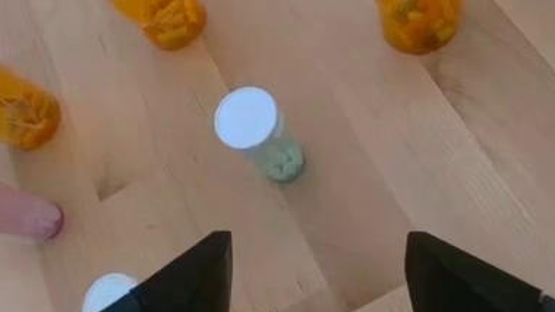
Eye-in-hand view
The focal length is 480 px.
To line the hand up with the bottle at (x=254, y=134), how far left or right, and how far up or down (cm)? Leave out the unit. Use signs: + is right and down.
[-1.9, -0.3]

Is the bottle at (x=254, y=134) beyond where the jaws end up after a 5 cm advance along their pointing direction? Return a boolean.
true

